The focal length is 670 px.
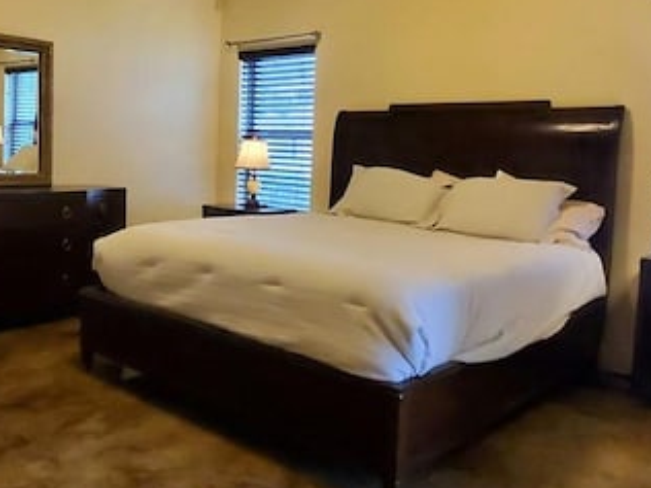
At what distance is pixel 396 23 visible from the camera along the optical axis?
14.6ft

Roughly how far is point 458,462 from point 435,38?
8.77ft

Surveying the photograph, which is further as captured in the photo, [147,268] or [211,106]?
[211,106]

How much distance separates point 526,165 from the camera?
152 inches

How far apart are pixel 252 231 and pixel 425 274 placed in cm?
109

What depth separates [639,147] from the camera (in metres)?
3.63

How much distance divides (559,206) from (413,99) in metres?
1.27

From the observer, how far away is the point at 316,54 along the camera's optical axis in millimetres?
4897

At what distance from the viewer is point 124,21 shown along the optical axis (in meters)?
4.75

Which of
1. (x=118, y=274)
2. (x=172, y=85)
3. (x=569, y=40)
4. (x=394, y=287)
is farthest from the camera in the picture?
(x=172, y=85)

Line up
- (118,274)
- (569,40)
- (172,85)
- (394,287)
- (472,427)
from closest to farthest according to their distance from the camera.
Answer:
(394,287) → (472,427) → (118,274) → (569,40) → (172,85)

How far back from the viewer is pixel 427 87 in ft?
14.3

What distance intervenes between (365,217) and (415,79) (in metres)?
1.03

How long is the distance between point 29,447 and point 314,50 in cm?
342

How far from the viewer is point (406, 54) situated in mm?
4428

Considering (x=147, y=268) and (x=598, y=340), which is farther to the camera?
(x=598, y=340)

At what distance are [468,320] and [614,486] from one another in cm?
80

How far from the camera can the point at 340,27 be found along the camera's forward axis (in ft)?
15.5

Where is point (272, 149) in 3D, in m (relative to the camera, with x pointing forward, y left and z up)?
(5.32, 0.43, 0.77)

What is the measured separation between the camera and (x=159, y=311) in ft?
9.79

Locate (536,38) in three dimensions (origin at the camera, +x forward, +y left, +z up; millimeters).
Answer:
(3893, -1198, 1189)

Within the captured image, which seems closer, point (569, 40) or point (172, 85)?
point (569, 40)

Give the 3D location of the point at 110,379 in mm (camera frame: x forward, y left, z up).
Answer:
(3282, 1058, -657)
